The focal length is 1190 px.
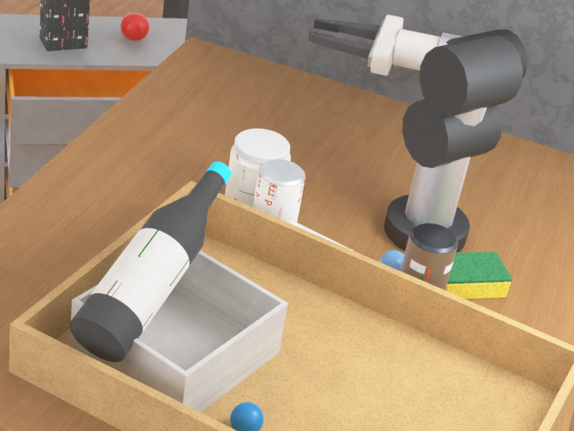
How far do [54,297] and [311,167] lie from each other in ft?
1.966

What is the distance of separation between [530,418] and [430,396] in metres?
0.129

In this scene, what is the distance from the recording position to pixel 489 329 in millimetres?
1552

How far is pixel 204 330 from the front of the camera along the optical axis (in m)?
1.542

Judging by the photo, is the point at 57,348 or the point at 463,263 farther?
the point at 463,263

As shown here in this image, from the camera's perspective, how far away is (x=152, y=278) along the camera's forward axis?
1406 millimetres

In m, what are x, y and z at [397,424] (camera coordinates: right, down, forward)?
(0.135, 0.256, 1.454)

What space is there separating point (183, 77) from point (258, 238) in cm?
53.0

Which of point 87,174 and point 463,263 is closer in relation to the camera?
point 463,263

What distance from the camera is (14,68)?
261.8 centimetres

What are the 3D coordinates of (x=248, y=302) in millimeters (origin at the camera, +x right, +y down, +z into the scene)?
(-49, 111, 1520)

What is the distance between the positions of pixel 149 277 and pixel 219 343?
6.64 inches

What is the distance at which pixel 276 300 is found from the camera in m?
1.486

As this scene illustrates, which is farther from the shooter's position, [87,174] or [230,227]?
[87,174]

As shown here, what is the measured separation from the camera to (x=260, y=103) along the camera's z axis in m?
2.065

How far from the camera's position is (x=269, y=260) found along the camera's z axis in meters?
1.681

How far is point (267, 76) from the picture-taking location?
7.058 ft
